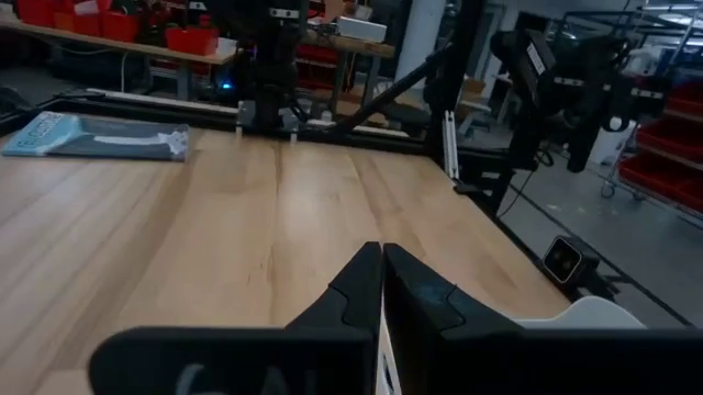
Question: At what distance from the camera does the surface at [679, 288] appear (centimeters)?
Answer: about 242.6cm

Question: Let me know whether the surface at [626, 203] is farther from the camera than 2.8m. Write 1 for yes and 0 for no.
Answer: 1

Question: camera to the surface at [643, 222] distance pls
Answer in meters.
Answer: about 3.487m

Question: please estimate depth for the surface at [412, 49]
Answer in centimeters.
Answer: about 511.9cm

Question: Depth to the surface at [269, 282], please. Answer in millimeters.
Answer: about 342mm

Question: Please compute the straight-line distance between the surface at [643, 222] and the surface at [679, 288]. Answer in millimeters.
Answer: about 1290mm

